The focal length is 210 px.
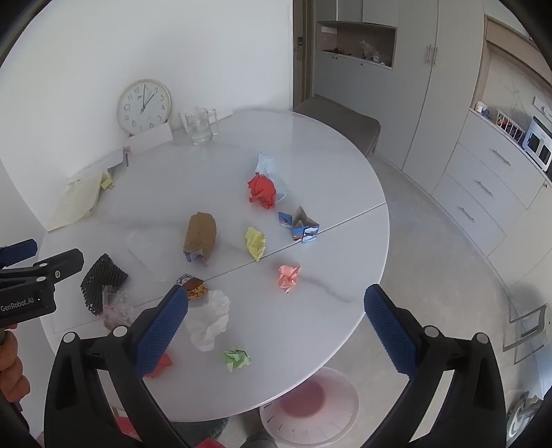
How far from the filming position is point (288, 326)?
0.327 m

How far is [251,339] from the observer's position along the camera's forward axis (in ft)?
1.030

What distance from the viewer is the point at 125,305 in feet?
1.025

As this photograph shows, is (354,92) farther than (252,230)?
Yes

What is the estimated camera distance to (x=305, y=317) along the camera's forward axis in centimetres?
33.5

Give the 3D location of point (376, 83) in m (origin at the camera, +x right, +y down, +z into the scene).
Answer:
(0.989, -1.412, 1.565)

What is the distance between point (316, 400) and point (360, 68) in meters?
2.592

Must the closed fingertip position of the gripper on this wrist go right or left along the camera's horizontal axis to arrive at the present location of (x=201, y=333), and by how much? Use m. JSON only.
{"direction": "left", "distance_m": 0.128}

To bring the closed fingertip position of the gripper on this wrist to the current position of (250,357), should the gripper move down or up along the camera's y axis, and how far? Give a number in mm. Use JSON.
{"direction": "down", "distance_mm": 172}

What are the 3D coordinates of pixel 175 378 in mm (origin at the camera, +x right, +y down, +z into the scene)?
(-167, 254, 260)

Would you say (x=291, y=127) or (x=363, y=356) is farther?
(x=363, y=356)

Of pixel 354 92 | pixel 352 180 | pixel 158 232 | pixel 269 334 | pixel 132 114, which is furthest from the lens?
pixel 354 92

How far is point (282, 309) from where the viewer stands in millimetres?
347

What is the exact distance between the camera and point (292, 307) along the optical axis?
34.8 centimetres

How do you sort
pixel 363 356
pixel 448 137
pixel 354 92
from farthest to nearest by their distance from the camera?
pixel 354 92, pixel 448 137, pixel 363 356

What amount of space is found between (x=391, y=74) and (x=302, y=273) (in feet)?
6.669

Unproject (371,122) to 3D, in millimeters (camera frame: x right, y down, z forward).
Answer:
(354, -388, 663)

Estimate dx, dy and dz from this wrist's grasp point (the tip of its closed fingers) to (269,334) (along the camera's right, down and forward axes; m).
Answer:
(-0.010, 0.140, 0.190)

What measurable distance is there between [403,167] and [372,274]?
1.869 meters

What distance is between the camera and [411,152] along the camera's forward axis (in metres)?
1.601

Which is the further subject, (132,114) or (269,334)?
(132,114)

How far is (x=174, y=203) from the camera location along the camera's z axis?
52.1 cm

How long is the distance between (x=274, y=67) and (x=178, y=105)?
0.500 meters

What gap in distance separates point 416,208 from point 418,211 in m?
0.033

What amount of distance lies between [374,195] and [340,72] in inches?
87.35

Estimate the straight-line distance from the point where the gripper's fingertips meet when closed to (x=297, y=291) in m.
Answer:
0.254

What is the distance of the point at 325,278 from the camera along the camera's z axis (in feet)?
1.250
